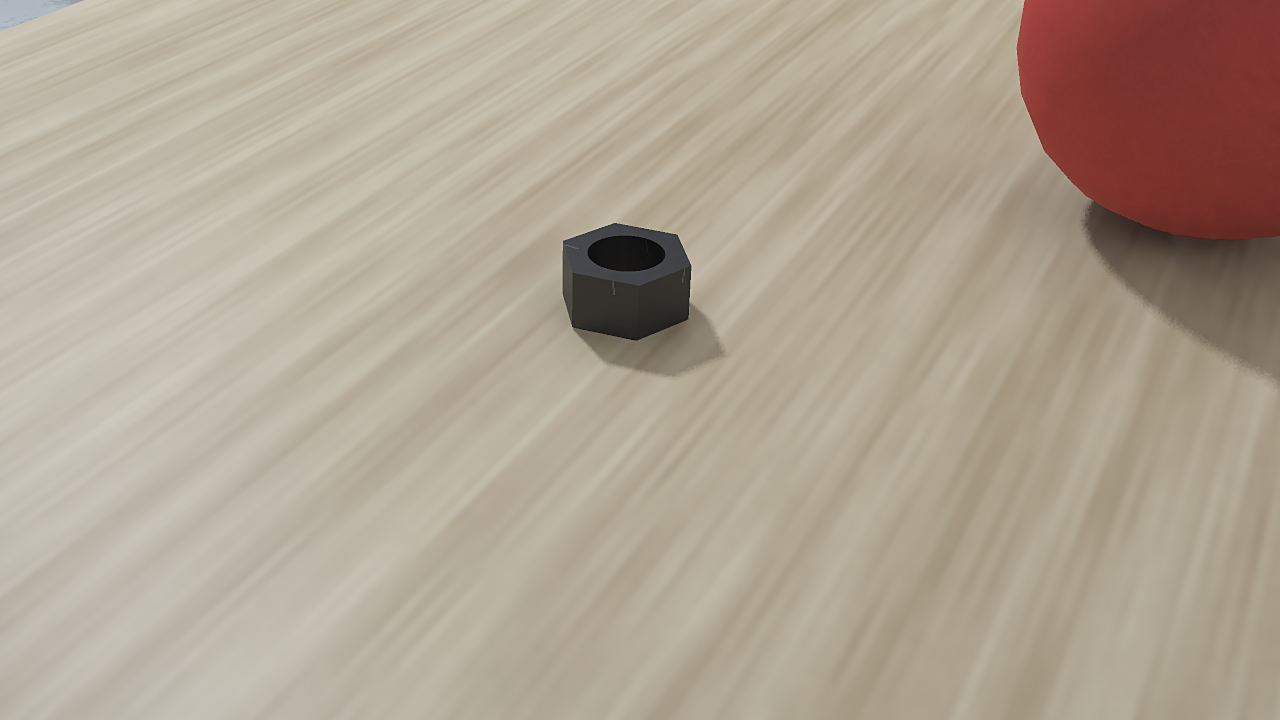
The distance from the camera to the spot at pixel x=656, y=58 is 35 cm.
The scene depth at the nut seen at x=621, y=292 is 24 cm.
The depth of the spot at pixel x=1084, y=10 is 25 cm.
